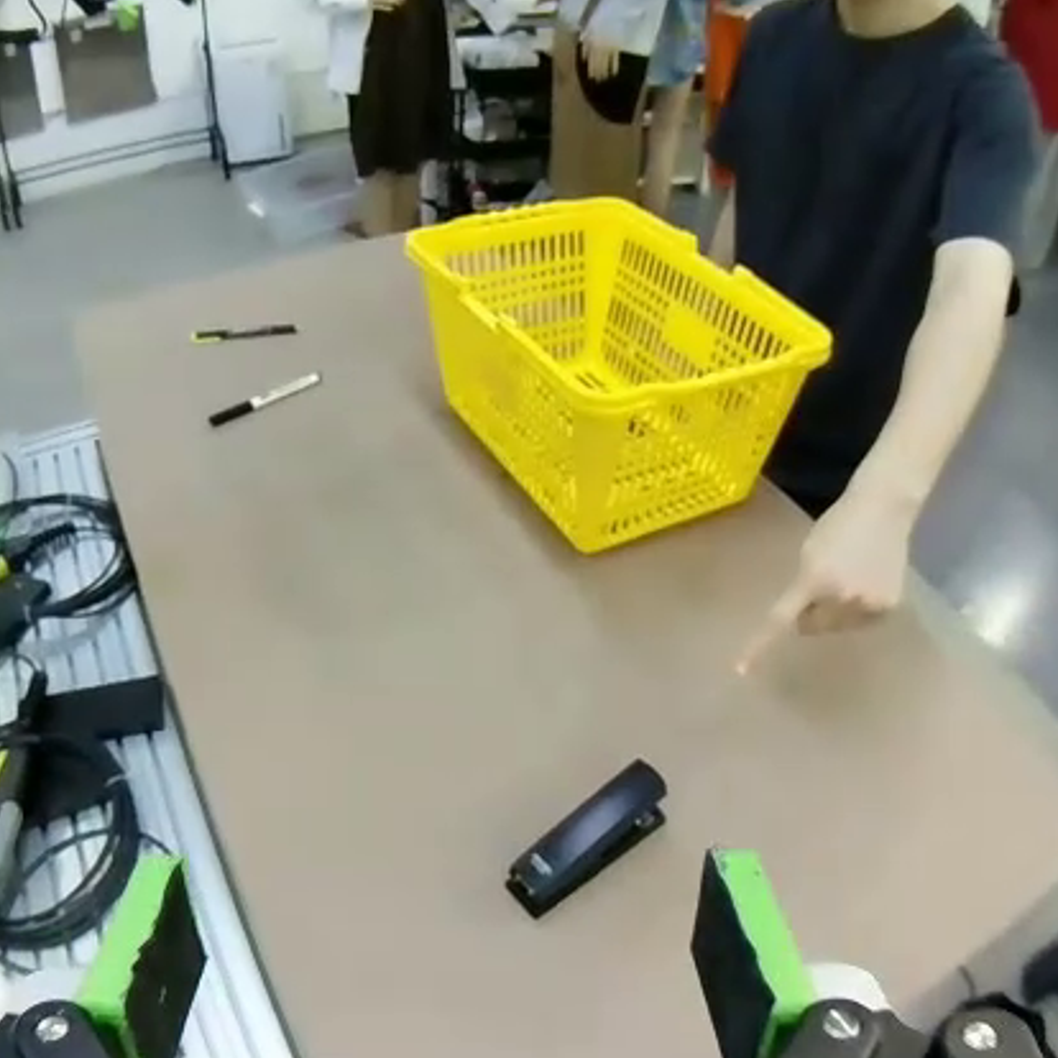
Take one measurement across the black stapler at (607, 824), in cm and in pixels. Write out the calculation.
True span ≈ 11.8 cm
Endpoints: (519, 898), (663, 779)
Span in pixels = √((663 − 519)² + (898 − 779)²) = 187 px
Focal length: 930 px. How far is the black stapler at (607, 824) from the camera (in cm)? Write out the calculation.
Distance from the camera = focal length × true span / span in pixels = 930 × 11.8 / 187 = 58.7 cm
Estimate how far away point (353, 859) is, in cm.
59.8
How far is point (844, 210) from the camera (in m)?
0.802
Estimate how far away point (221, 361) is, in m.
1.061
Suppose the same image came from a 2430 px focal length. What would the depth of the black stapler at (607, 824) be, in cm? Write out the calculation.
Distance from the camera = focal length × true span / span in pixels = 2430 × 11.8 / 187 = 153.3 cm
